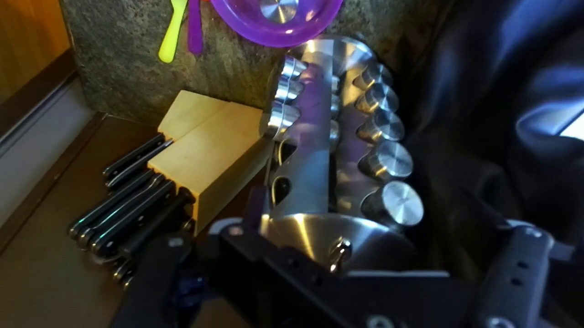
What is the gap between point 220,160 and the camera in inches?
19.54

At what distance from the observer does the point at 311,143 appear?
1.152 feet

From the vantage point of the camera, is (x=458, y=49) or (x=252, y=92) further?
(x=252, y=92)

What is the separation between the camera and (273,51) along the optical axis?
1.800 ft

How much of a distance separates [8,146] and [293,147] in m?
0.544

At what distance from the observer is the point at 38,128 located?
0.628 metres

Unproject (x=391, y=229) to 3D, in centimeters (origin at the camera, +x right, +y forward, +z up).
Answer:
(7.8, 27.1, -5.2)

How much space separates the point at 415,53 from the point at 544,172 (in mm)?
273

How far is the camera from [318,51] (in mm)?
515

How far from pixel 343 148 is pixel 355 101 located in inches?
3.78

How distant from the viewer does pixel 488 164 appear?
0.368 meters

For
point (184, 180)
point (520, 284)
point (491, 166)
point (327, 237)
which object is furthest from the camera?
point (184, 180)

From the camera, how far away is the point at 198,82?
23.68 inches

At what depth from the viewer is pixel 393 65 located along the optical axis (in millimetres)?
541

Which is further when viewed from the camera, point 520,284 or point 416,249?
point 416,249

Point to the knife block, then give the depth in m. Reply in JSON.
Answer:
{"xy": [210, 141], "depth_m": 0.519}

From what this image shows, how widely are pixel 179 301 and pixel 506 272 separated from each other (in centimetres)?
8.9

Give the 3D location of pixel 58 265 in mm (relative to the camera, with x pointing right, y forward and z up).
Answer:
(-321, 456, -136)
